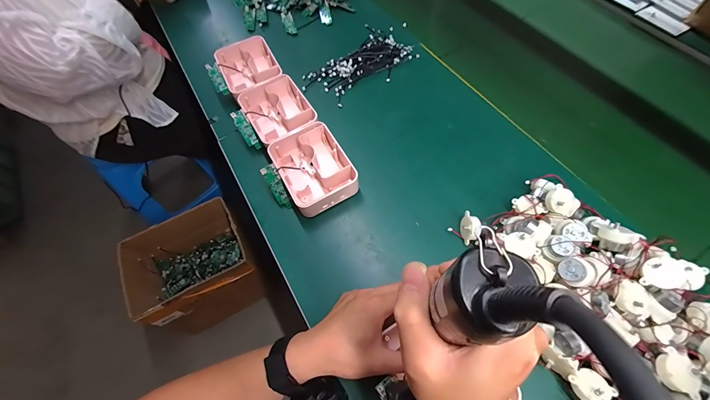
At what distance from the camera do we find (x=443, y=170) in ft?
1.577

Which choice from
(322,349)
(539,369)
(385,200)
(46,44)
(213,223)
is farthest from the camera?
(213,223)

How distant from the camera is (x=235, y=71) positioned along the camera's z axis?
1.958 ft

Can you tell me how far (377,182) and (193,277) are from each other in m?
0.827

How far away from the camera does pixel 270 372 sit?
1.000 ft

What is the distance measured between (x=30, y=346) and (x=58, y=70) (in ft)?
3.417

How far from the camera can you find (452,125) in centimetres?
51.0

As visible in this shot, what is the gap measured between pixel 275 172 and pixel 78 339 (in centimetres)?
110.5

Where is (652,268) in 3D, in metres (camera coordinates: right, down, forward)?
(0.319, 0.073, 0.324)

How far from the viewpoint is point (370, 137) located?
0.511 metres

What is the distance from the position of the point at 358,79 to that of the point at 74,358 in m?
1.254

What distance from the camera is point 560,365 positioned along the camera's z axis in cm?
33.1

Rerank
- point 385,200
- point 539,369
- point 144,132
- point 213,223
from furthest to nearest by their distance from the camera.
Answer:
1. point 213,223
2. point 144,132
3. point 385,200
4. point 539,369

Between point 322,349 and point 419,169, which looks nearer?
point 322,349

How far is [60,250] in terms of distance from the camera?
1336 millimetres

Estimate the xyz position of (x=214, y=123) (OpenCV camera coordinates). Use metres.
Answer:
(-0.255, -0.138, 0.548)

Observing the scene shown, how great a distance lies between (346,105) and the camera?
0.546 metres

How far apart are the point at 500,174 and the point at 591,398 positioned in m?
0.292

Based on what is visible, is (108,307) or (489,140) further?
(108,307)

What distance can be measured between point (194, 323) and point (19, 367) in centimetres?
60.6

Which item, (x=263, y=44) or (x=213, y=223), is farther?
(x=213, y=223)

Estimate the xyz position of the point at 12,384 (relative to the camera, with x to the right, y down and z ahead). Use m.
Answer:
(-1.090, 0.586, 0.960)

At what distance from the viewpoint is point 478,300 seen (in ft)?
0.394
